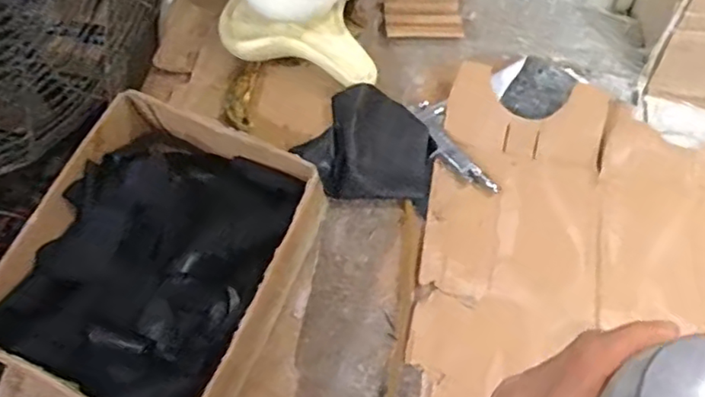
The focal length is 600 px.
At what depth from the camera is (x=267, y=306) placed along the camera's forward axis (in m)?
0.69

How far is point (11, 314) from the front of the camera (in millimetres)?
699

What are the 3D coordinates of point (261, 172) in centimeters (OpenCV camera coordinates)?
(-10.8, -3.2, 72.5)

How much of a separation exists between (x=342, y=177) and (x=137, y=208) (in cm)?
26.3

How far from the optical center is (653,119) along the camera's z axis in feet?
2.96

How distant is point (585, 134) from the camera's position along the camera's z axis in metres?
0.88

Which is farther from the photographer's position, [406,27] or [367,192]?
[406,27]

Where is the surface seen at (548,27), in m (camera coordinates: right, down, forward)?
(0.326, -0.284, 0.967)

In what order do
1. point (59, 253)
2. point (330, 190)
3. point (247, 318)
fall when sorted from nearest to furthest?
point (247, 318) → point (59, 253) → point (330, 190)

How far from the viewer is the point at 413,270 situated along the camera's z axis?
2.637 ft

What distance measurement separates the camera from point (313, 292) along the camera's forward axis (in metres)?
0.80

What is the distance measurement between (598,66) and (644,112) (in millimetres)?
104

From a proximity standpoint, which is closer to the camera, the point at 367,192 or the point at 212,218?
the point at 212,218

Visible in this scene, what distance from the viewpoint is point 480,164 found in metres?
0.86

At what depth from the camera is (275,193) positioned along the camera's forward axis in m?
0.71

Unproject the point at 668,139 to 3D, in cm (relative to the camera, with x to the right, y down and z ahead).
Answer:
(48.0, -9.0, 88.9)

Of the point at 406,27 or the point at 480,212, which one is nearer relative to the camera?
the point at 480,212

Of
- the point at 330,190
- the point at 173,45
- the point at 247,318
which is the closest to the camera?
the point at 247,318

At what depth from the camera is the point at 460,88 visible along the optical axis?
88.2 centimetres

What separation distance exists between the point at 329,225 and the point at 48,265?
338mm

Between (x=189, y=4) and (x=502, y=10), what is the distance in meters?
0.51

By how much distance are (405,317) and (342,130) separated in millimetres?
266

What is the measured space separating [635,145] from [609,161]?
54 mm
